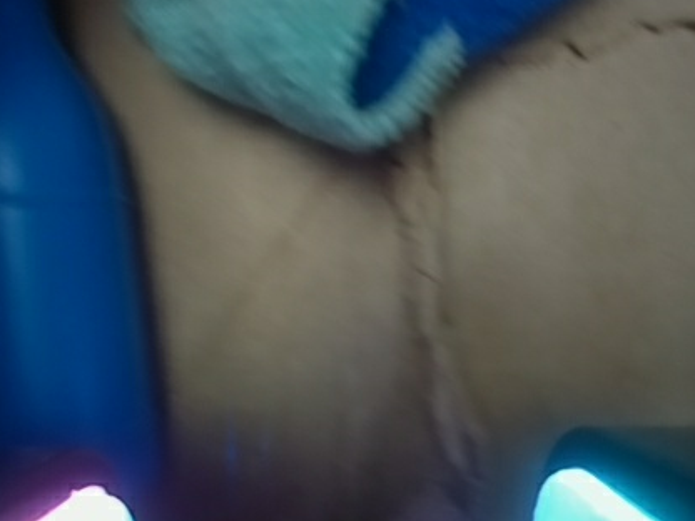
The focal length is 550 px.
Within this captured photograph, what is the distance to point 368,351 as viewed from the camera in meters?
0.12

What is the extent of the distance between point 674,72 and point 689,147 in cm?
1.5

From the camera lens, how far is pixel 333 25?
0.08m

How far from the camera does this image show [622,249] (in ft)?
0.36

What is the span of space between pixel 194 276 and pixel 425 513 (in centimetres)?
7.1

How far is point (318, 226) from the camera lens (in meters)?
0.12

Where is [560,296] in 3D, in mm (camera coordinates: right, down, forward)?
(42, 7, 111)

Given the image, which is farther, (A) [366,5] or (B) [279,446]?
(B) [279,446]

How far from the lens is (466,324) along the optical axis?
0.11m

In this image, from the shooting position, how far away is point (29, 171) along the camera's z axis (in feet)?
0.32

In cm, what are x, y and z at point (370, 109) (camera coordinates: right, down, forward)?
(0.3, -2.2, 8.1)

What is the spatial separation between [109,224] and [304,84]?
2.03 inches

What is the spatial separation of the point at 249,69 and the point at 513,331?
0.07m

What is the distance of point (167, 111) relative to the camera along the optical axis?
122 mm

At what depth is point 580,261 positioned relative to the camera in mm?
111

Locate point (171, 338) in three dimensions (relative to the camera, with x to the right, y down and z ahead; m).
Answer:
(-0.039, 0.017, 0.121)

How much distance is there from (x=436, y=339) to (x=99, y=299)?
0.221ft

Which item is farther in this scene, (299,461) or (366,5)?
(299,461)

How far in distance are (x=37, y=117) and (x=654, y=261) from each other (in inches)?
4.74

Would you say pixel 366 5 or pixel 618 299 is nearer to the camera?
pixel 366 5

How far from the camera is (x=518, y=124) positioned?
11.4 cm
